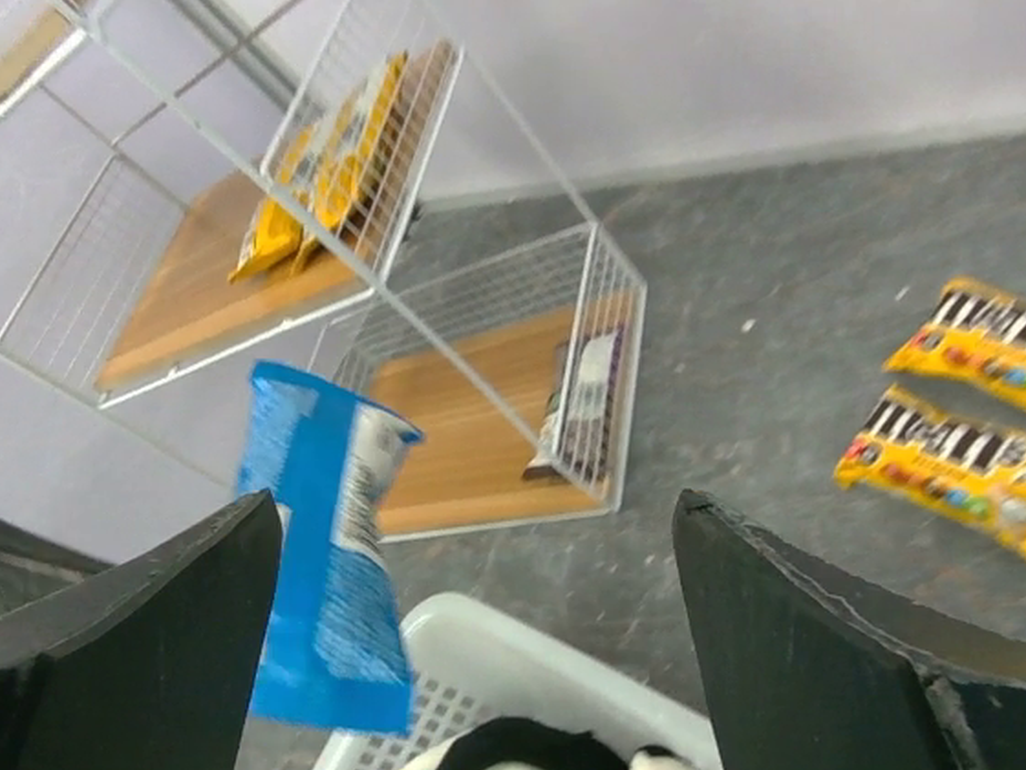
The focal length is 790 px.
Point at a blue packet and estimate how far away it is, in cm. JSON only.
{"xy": [328, 443], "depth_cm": 22.4}
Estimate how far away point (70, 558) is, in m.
0.193
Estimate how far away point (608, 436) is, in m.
0.550
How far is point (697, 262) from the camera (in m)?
0.611
